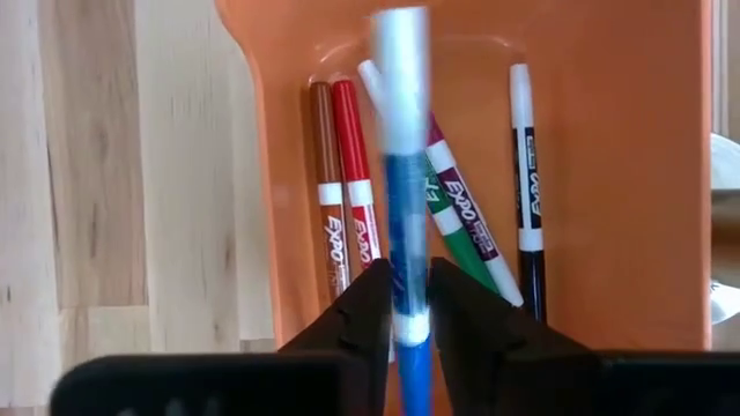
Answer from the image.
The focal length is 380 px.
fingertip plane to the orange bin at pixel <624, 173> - 4.3 cm
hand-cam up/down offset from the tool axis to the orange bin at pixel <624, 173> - Up 1.8 cm
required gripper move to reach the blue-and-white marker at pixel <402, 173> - Left 0.4 cm, then up 3.0 cm, then back 0.3 cm
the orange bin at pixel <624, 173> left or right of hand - Right
